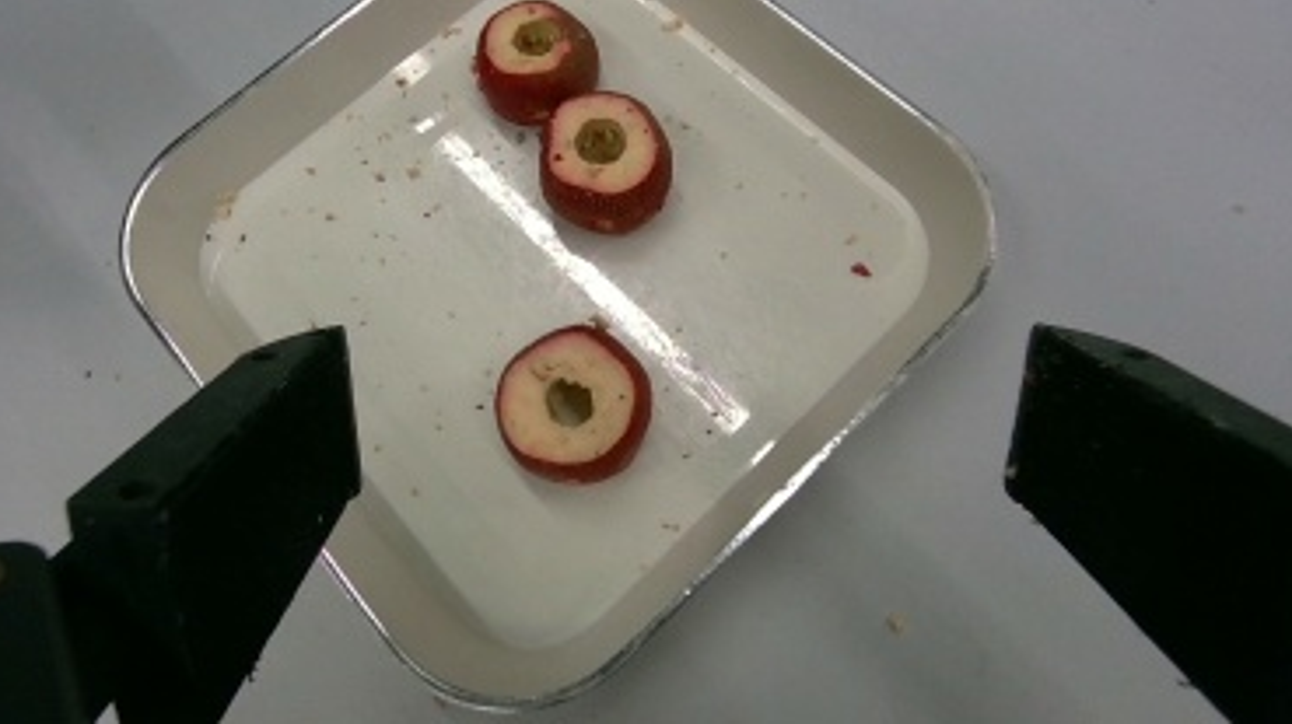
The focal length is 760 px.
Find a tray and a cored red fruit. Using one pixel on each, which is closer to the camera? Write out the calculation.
Tray: pixel (337, 208), depth: about 18.4 cm
Cored red fruit: pixel (572, 400), depth: about 14.8 cm
Depths: 14.8 < 18.4
Closer: cored red fruit
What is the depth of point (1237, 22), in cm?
18.4
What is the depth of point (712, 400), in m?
0.16
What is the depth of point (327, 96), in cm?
19.0
